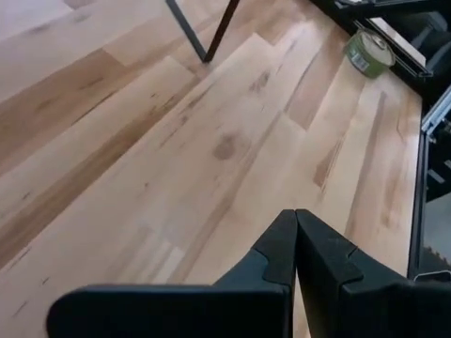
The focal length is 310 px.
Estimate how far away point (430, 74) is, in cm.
59.4
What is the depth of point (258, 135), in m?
0.34
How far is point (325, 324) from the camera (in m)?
0.07
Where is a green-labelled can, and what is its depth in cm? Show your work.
Pixel: (368, 52)
Endpoints: (353, 36), (385, 69)
Apparent size = sqrt((385 - 353)^2 + (69 - 36)^2) = 46 px
Physical size ≈ 8.1 cm
Depth = focal length * physical size / apparent size = 310 * 8.1 / 46 = 54.6 cm
